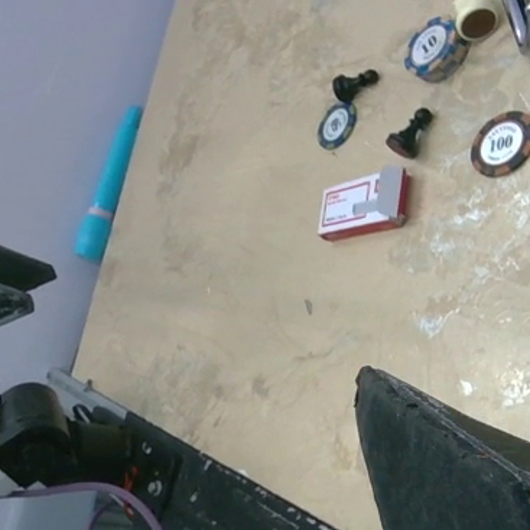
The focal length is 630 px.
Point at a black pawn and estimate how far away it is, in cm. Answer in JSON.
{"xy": [402, 140], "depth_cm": 42.0}
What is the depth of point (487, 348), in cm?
34.5
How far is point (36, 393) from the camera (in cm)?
58.9
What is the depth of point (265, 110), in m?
0.60
